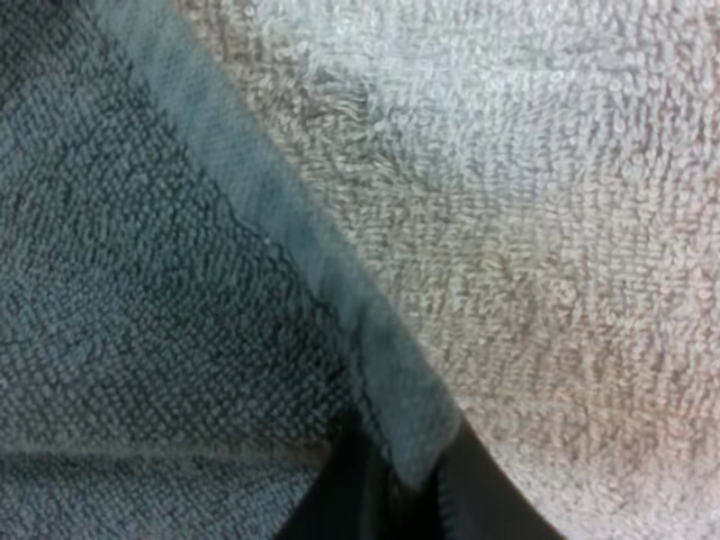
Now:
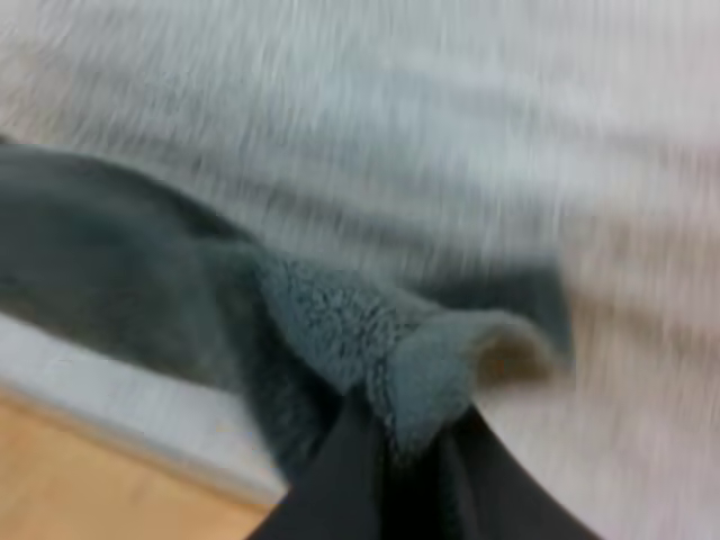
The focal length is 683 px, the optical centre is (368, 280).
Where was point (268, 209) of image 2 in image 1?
out of view
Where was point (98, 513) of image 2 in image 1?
out of view
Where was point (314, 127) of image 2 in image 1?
out of view
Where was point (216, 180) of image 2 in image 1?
out of view
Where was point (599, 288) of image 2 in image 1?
out of view
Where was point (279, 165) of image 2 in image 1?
out of view
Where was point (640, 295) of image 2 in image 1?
out of view
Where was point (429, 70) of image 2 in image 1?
out of view
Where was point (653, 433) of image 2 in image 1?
out of view
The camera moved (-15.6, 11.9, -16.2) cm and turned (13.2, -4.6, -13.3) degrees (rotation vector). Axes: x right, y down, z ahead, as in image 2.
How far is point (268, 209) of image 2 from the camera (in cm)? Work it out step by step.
Same point in image 1: out of view, so can't triangulate
Depth by eye ≈ 35.7 cm
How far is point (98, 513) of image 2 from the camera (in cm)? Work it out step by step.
Same point in image 1: out of view, so can't triangulate
Depth by eye ≈ 38.1 cm
